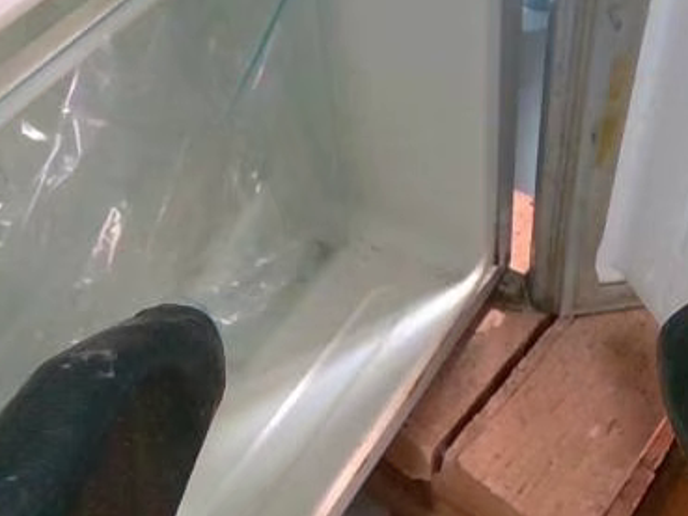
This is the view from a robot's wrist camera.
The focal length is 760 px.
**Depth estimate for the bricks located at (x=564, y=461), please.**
It's roughly 433 mm from the lens.

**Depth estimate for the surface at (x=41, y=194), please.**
It's roughly 290 mm from the lens.

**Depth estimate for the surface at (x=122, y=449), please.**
It's roughly 70 mm from the lens.

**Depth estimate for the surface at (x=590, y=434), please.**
It's roughly 441 mm from the lens.

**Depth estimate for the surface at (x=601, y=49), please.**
It's roughly 312 mm from the lens.

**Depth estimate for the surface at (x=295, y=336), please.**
It's roughly 431 mm from the lens.

